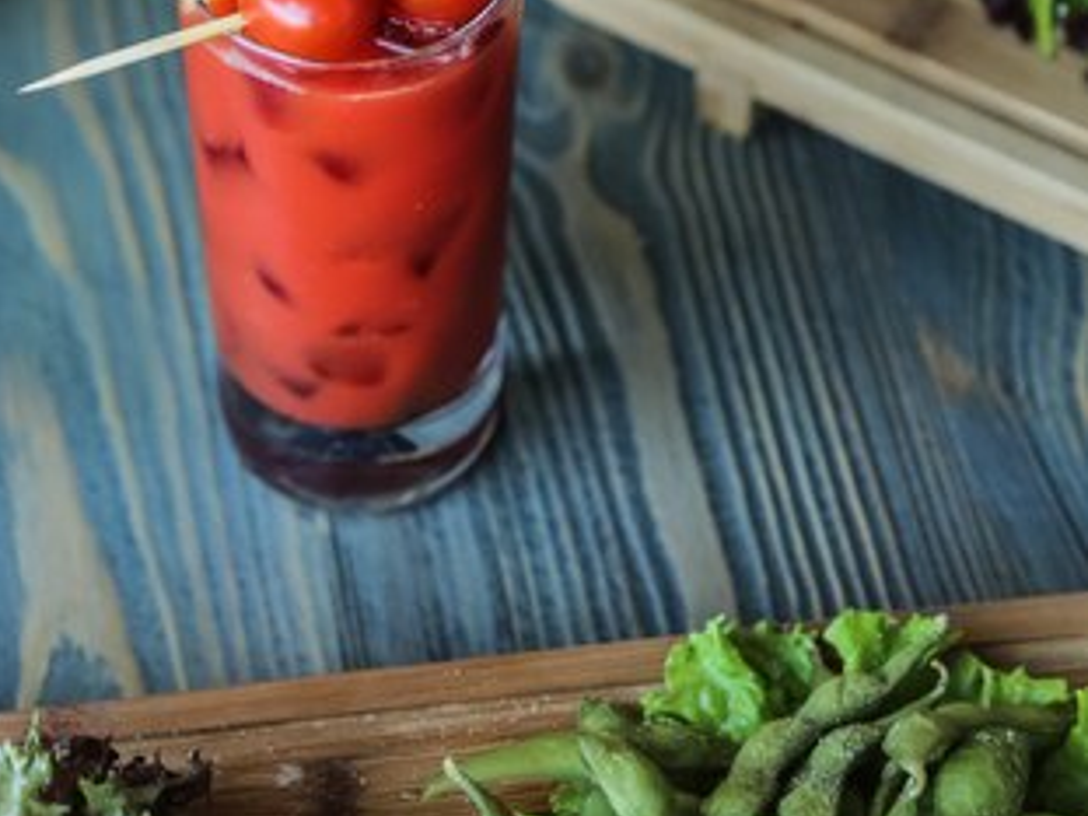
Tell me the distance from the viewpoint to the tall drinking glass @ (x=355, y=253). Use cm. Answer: 97.4
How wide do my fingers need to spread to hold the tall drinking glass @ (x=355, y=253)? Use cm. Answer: 6.8
